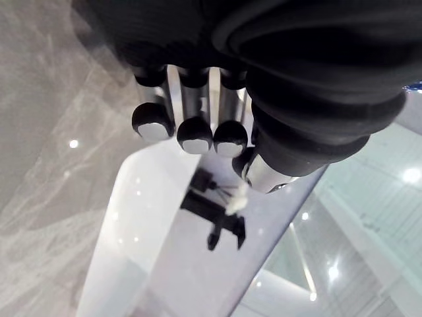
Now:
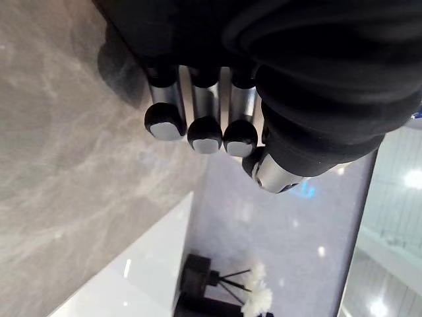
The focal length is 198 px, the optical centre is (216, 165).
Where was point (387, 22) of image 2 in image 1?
on the gripper
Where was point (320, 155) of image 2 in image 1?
on the gripper
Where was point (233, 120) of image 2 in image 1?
on the gripper
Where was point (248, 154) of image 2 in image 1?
on the gripper
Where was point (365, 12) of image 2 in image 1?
on the gripper
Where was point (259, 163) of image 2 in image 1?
on the gripper
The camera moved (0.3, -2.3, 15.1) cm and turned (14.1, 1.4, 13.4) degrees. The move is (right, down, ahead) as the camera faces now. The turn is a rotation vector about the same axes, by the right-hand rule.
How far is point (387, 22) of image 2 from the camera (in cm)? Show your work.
In image 1: it moves with the camera, so can't triangulate
Estimated depth ~ 3.6 cm
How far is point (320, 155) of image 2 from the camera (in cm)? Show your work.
In image 1: it moves with the camera, so can't triangulate
Estimated depth ~ 6.3 cm
